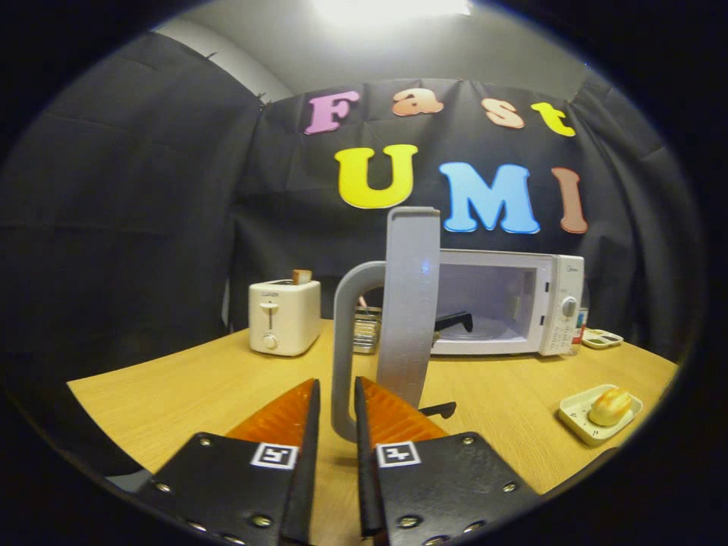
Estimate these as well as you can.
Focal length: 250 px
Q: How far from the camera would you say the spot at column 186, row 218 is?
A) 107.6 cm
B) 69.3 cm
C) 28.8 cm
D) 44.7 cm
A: B)
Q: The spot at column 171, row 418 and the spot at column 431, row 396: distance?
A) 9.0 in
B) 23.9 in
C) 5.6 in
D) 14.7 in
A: D)
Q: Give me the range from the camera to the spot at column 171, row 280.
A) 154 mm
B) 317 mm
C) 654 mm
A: C)
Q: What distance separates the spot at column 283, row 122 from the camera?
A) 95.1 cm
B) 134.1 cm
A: A)
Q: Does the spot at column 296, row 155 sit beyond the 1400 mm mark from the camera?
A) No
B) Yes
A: A)
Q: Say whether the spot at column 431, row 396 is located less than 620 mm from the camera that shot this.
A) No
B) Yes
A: B)
